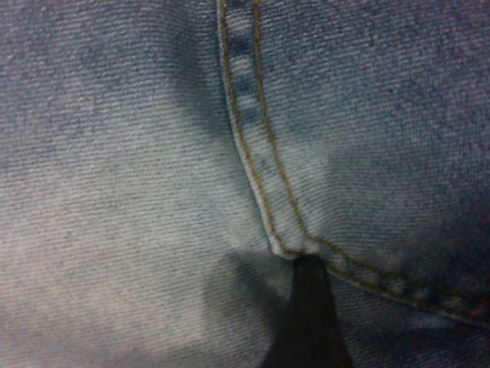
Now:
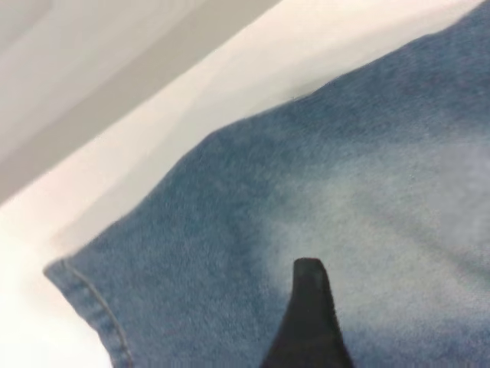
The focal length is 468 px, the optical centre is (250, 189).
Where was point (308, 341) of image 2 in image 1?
on the gripper
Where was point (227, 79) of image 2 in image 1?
out of view
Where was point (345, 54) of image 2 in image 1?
out of view
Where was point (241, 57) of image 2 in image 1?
out of view
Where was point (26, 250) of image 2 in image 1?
out of view
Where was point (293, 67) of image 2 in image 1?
out of view
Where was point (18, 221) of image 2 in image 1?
out of view
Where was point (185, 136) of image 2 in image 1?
out of view
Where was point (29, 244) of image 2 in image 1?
out of view
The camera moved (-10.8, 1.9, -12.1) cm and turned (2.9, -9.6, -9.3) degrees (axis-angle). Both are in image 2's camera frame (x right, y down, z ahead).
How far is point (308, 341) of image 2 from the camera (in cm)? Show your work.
In image 1: it moves with the camera, so can't triangulate
Depth by eye: about 8.8 cm
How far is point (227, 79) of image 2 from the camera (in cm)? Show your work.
In image 1: out of view, so can't triangulate
Depth by eye: about 26.3 cm
